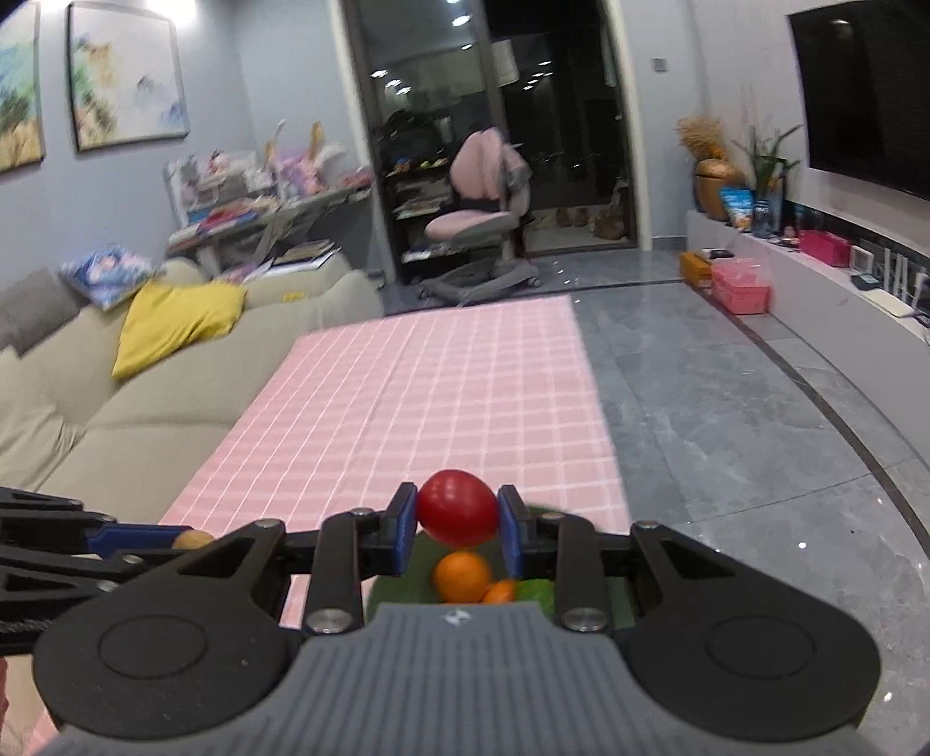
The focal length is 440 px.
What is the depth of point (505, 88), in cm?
261.9
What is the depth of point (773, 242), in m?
1.532
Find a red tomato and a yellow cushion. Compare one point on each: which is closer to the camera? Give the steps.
Red tomato: pixel (457, 507), depth ≈ 13.1 cm
Yellow cushion: pixel (166, 318), depth ≈ 115.8 cm
Depths: 13.1 < 115.8
Closer: red tomato
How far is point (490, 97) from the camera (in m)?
2.314
